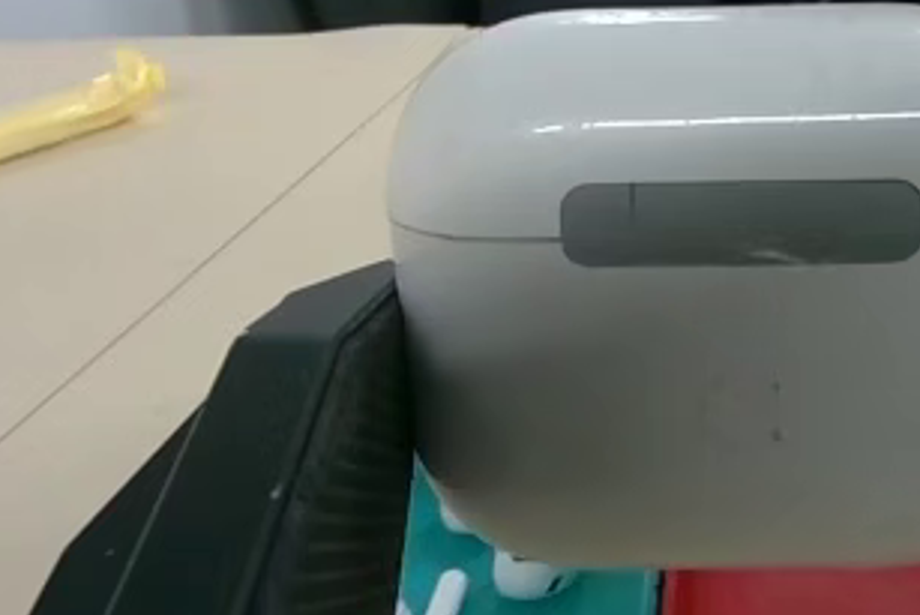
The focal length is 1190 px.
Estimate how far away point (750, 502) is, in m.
0.091
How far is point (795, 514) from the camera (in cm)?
9.1
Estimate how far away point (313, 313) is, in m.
0.088
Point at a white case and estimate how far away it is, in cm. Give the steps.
Position in the image: (741, 262)
Opposite edges: (735, 11), (745, 563)
Span in the image = √((745 - 735)² + (563 - 11)²) = 552 px
True span ≈ 4.3 cm
Distance = focal length × true span / span in the image = 1190 × 4.3 / 552 = 9.3 cm
